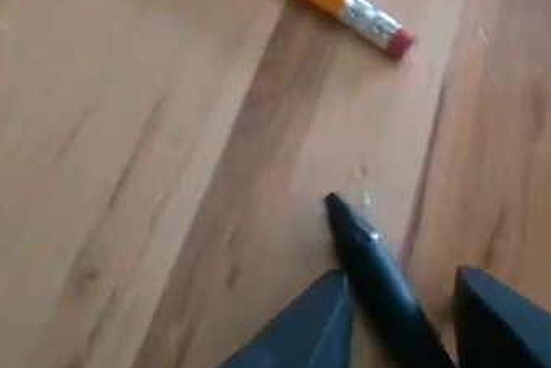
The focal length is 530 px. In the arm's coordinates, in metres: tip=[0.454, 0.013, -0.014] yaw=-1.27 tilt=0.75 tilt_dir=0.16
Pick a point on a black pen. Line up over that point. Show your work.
Black pen: pixel (369, 271)
Where the gripper would land: (396, 289)
Error right in the image ≈ -0.009 m
Error up in the image ≈ -0.001 m
Image right, in the arm's axes = (cos(yaw), sin(yaw)) = (cos(-1.27), sin(-1.27)) = (0.296, -0.955)
Image up, in the arm's axes = (-sin(yaw), cos(yaw)) = (0.955, 0.296)
Move = error right × image right + error up × image up = -0.009 × (0.296, -0.955) + (-0.001) × (0.955, 0.296) = (-0.004, 0.008) m
Target = tip + move = (0.454, 0.013) + (-0.004, 0.008) = (0.450, 0.021) m
Length of the move = √((-0.004)² + 0.008²) = 0.009 m
Lined up before moving (within 0.02 m)? 0.009 < 0.02, so yes
